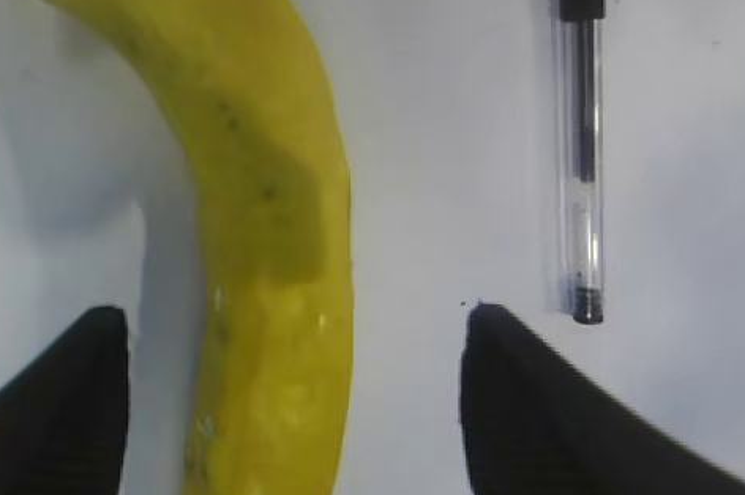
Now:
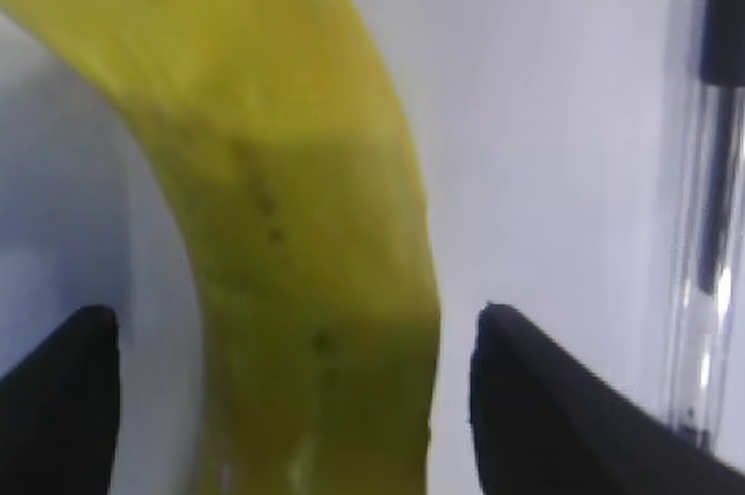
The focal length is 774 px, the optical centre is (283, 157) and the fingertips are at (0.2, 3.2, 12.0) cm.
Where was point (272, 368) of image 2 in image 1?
[235, 215]
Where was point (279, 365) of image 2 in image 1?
[239, 213]
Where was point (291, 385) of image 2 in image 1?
[248, 226]
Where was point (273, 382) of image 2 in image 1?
[237, 225]
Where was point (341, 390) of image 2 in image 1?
[282, 227]
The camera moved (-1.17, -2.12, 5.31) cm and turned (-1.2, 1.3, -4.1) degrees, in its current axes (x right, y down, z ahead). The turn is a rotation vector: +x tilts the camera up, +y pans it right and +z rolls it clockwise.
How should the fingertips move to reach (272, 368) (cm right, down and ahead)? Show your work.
Same point in image 1: (235, 215)
Lens distortion: small
Without the rotation = (235, 215) rotated by (1.2, -1.3, 4.1) degrees = (214, 195)
Shift in y = 195 - 368 = -173 px
Pixels from centre = 195 - 157 = 38 px
Depth = (focal length × move down - pixels from centre × move ahead) / shift = (774 × (-2.12) - 38 × 5.31) / (-173) = (-1640.88 - 201.78) / (-173) = -1842.66 / (-173) = 10.7 cm
Right of the camera = (x - centre x) × depth / focal length = (272 - 283) × 10.7 / 774 = -0.2 cm
Down from the camera = (y - centre y) × depth / focal length = (368 - 157) × 10.7 / 774 = 2.9 cm
Offset = (right, down, depth) - fingertips = (-0.2, 2.9, 10.7) - (0.2, 3.2, 12.0) = (-0.4, -0.3, -1.3) cm
Between the fingers? yes
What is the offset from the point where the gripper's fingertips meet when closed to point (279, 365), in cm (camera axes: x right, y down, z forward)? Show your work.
Same point in image 1: (239, 213)
Lens distortion: small
Without the rotation = (239, 213) rotated by (1.2, -1.3, 4.1) degrees = (218, 193)
Shift in y = 193 - 365 = -172 px
Pixels from centre = 193 - 157 = 36 px
Depth = (focal length × move down - pixels from centre × move ahead) / shift = (774 × (-2.12) - 36 × 5.31) / (-172) = (-1640.88 - 191.16) / (-172) = -1832.04 / (-172) = 10.7 cm
Right of the camera = (x - centre x) × depth / focal length = (279 - 283) × 10.7 / 774 = -0.1 cm
Down from the camera = (y - centre y) × depth / focal length = (365 - 157) × 10.7 / 774 = 2.9 cm
Offset = (right, down, depth) - fingertips = (-0.1, 2.9, 10.7) - (0.2, 3.2, 12.0) = (-0.3, -0.3, -1.3) cm
Between the fingers? yes
